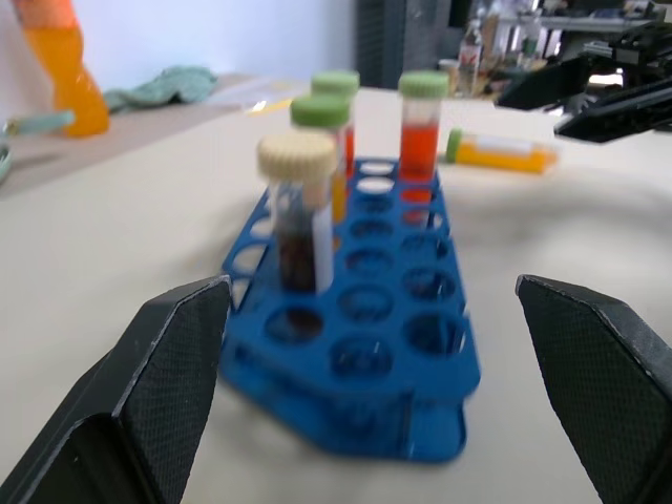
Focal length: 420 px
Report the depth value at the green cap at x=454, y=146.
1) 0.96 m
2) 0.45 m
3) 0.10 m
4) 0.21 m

2

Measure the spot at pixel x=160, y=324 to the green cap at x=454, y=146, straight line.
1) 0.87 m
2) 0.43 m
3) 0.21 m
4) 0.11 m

2

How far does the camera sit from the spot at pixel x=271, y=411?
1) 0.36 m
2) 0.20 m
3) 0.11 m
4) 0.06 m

2

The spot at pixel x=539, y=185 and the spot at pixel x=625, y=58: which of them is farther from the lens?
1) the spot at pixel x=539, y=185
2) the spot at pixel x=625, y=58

1

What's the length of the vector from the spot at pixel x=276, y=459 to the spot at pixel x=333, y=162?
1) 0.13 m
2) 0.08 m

1

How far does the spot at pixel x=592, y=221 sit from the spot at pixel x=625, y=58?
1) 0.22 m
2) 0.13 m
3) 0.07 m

2

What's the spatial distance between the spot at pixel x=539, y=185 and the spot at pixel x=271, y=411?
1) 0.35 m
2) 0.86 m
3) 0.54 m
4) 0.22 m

1

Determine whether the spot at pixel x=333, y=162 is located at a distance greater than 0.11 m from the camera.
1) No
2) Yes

2

